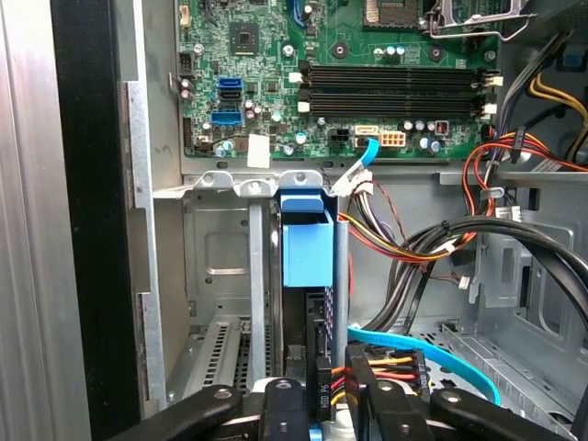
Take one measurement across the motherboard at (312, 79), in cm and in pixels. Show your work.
True size ~ 23.6 cm
Edge pixels: (178, 79), (496, 79)
Size in pixels = 496 - 178 = 318 px
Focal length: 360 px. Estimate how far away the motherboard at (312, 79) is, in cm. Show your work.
Distance from the camera = focal length * true size / size in pixels = 360 * 23.6 / 318 = 26.7 cm
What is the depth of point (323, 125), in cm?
27.9
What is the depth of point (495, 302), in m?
0.27
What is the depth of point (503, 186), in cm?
27.7
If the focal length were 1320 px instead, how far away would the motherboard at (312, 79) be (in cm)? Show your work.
Distance from the camera = focal length * true size / size in pixels = 1320 * 23.6 / 318 = 98.0 cm
